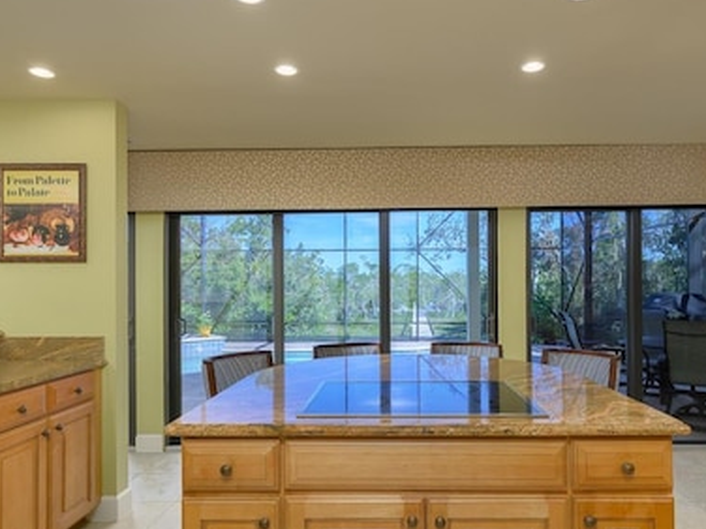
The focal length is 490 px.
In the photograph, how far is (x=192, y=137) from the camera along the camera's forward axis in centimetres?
370

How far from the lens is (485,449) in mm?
1373

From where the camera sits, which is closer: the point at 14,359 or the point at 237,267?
the point at 14,359

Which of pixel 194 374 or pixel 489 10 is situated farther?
pixel 194 374

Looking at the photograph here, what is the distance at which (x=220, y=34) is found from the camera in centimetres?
223

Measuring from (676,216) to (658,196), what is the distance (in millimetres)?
397

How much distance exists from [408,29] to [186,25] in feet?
3.07

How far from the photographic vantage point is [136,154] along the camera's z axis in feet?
13.4

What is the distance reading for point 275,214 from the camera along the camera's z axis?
4.21m

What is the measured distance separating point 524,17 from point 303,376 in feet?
5.91

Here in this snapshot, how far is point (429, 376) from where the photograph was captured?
215 cm

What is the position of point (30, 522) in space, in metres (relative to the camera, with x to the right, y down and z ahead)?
(-1.46, 1.18, 2.30)

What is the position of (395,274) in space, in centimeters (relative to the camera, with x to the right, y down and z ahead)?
(38, 9, 414)

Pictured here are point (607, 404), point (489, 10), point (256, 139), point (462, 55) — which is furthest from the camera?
point (256, 139)

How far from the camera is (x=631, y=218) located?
3.91 meters

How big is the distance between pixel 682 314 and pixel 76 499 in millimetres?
4487

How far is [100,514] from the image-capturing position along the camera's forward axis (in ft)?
9.45

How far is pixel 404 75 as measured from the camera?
2594 millimetres

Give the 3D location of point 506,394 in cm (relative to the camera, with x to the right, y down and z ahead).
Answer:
(57, 48, 173)

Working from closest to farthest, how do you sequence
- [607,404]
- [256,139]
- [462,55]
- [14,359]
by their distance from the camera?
1. [607,404]
2. [462,55]
3. [14,359]
4. [256,139]

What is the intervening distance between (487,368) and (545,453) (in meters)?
0.99

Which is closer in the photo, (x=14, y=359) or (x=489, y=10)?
(x=489, y=10)

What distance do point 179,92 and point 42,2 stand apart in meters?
0.88
